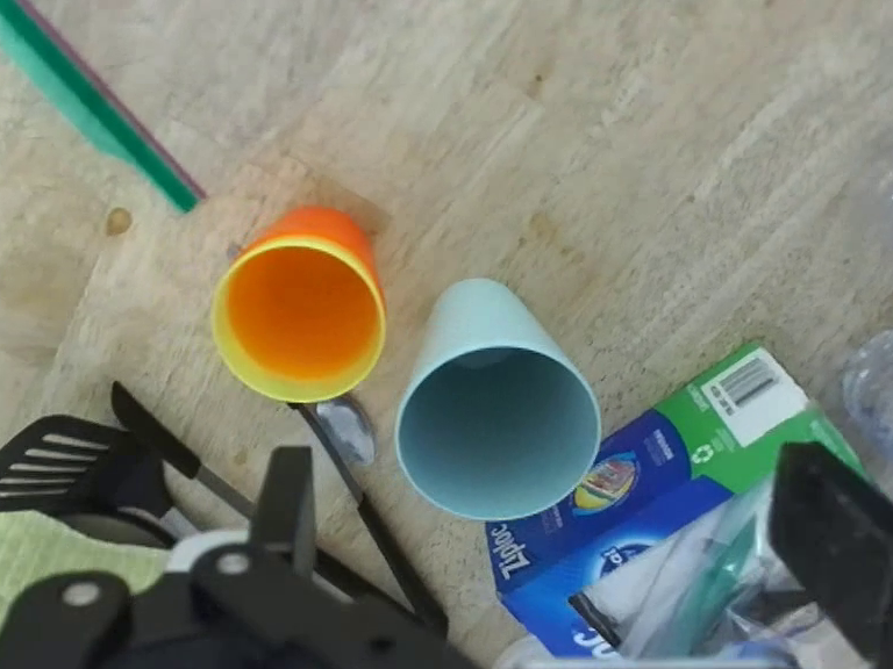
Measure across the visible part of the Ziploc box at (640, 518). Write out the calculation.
Actual span ≈ 18.9 cm
Endpoints: (515, 616), (804, 392)
Span in pixels = sqrt((804 - 515)^2 + (616 - 392)^2) = 366 px
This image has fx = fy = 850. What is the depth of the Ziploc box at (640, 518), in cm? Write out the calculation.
Distance = focal length * actual span / span in pixels = 850 * 18.9 / 366 = 43.9 cm
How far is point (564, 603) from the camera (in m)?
0.461
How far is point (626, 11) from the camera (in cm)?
41.0
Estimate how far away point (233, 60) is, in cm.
42.2
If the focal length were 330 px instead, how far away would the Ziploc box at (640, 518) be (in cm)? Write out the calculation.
Distance = focal length * actual span / span in pixels = 330 * 18.9 / 366 = 17.0 cm
